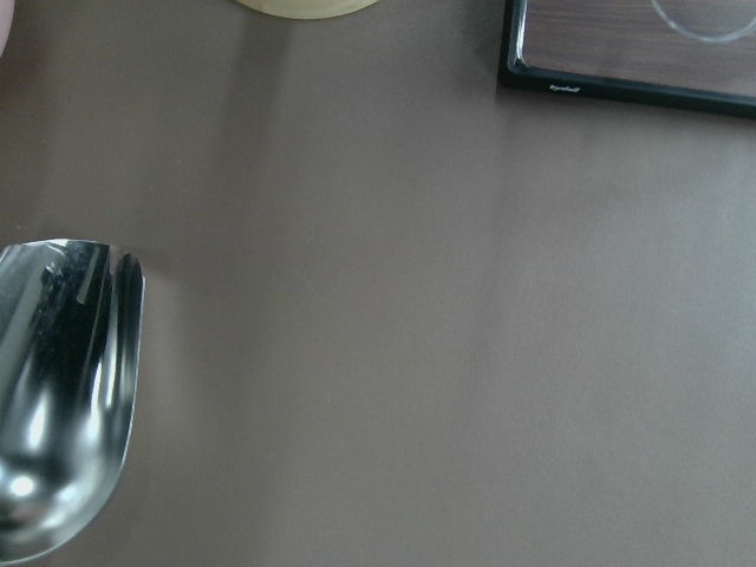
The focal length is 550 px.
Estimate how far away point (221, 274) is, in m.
0.285
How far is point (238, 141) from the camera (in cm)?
28.9
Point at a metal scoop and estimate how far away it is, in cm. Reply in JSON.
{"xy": [69, 292], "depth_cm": 26.6}
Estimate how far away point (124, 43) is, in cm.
29.0
